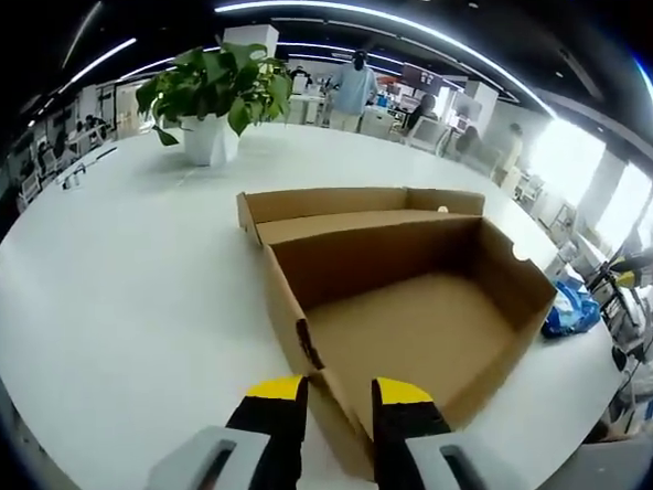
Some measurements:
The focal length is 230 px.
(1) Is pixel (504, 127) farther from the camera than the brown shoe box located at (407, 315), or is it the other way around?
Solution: Pixel (504, 127)
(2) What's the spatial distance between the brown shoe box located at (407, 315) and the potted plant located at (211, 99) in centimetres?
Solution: 48.3 centimeters
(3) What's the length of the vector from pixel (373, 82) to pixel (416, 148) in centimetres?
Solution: 93.3 centimeters
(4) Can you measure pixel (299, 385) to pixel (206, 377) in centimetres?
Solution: 11.8 centimeters
